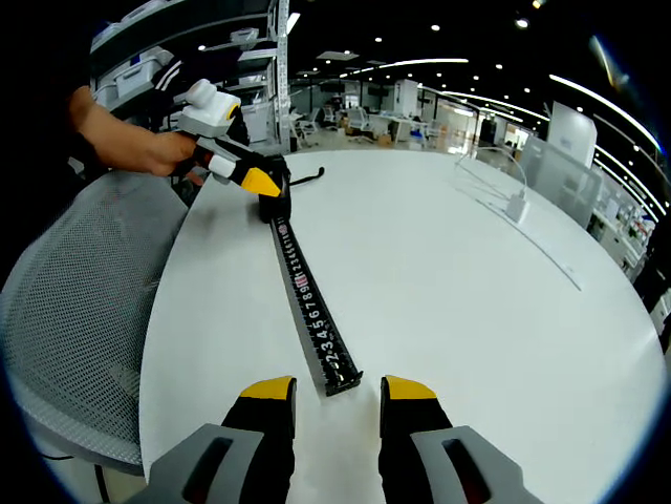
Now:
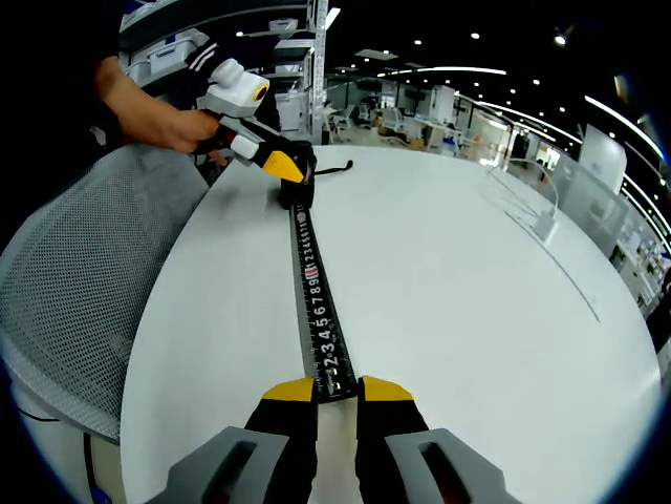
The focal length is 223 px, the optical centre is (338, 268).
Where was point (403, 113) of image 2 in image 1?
[368, 112]
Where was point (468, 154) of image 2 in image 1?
[436, 145]
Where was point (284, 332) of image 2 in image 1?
[284, 338]
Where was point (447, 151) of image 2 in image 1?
[415, 144]
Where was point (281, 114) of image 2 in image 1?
[248, 126]
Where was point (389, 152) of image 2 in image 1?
[359, 154]
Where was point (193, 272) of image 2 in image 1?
[187, 293]
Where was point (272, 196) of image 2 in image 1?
[251, 212]
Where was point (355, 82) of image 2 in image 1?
[318, 85]
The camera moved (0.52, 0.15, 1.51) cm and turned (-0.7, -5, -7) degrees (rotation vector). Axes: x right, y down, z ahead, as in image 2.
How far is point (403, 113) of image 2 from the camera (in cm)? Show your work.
Same point in image 1: (368, 112)
Lens distortion: too large to triangulate
Depth by eye ≈ 384.1 cm
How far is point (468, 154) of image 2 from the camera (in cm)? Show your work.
Same point in image 1: (436, 145)
Lens distortion: too large to triangulate
Depth by eye ≈ 357.7 cm
